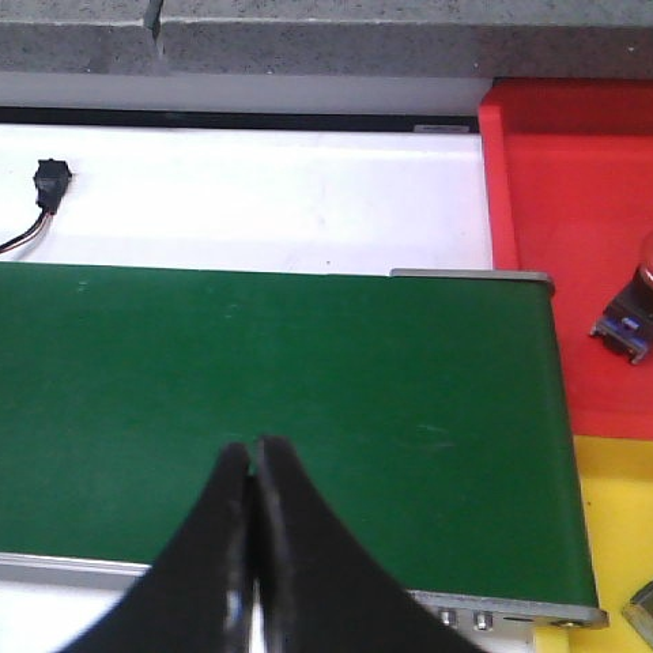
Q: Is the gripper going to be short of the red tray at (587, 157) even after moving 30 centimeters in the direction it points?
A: yes
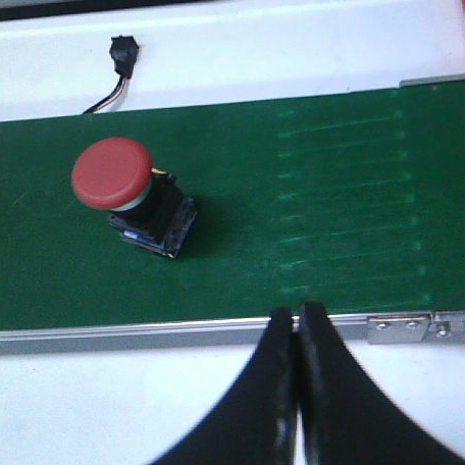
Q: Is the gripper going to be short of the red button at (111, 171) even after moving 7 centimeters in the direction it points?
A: yes
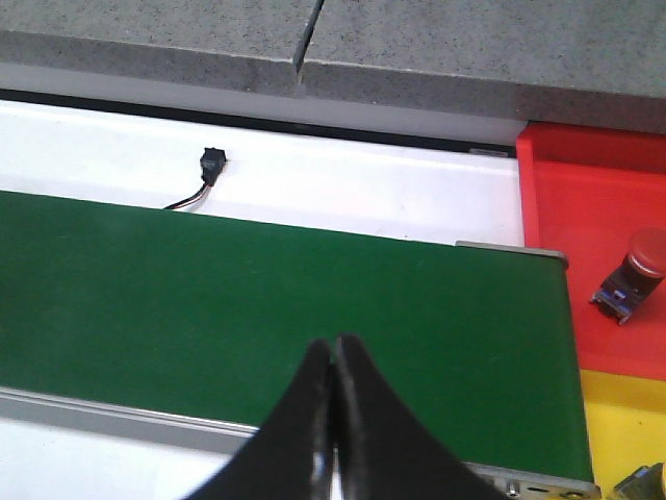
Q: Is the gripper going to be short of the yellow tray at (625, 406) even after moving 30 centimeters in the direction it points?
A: no
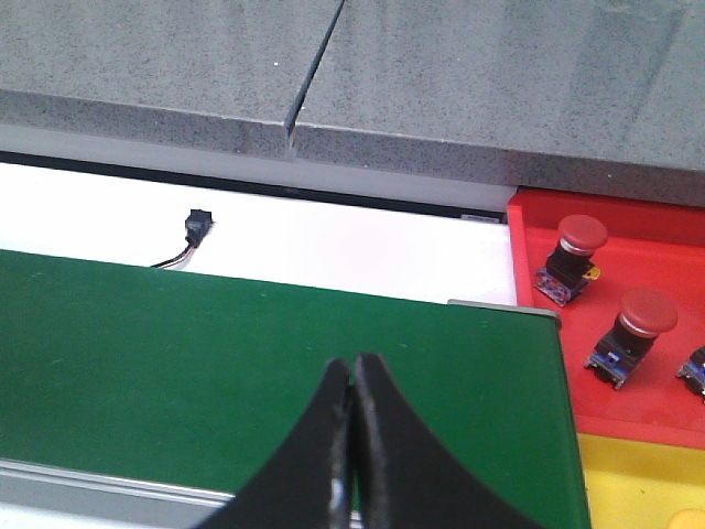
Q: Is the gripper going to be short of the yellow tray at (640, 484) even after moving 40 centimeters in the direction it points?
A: no
